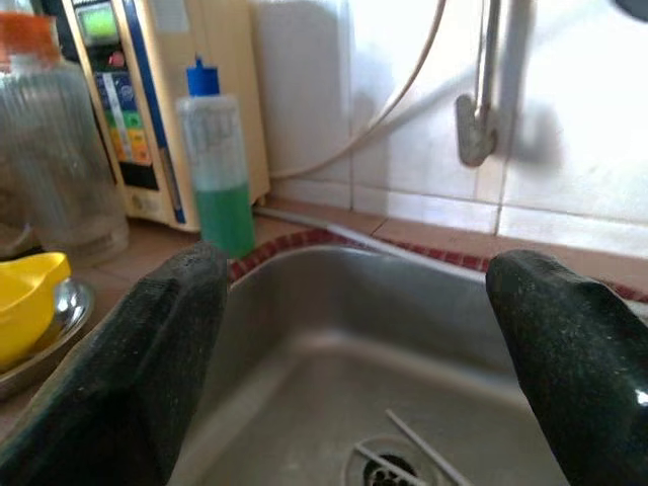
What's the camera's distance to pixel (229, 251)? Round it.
45 cm
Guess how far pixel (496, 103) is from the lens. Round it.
42 cm
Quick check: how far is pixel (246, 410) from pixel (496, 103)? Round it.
43 cm
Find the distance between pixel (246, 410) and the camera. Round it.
45 cm
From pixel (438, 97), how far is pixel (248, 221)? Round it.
25 cm
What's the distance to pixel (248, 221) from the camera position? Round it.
46 cm
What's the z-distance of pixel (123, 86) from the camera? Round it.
44 cm
